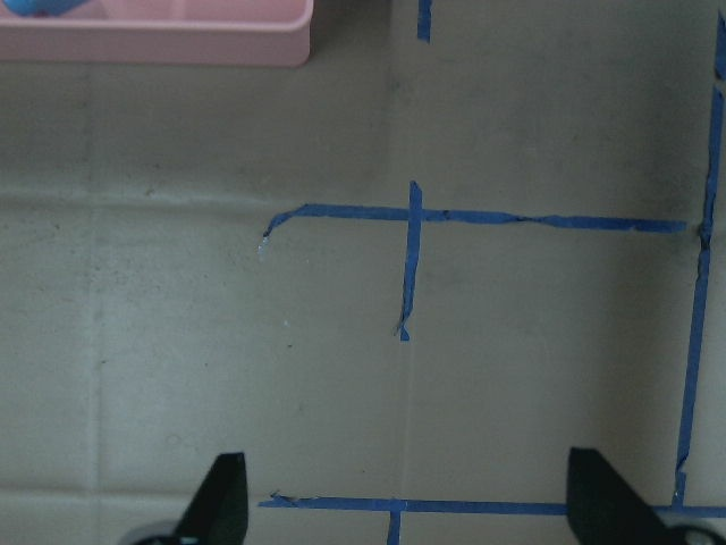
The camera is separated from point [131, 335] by 416 mm.
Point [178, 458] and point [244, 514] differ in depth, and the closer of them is point [244, 514].
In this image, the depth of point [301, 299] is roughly 418 mm.
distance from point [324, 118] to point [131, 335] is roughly 228 mm
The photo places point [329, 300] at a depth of 419 mm.
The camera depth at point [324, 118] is 407 mm.
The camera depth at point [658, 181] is 420 mm.
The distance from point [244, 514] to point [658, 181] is 409 mm.
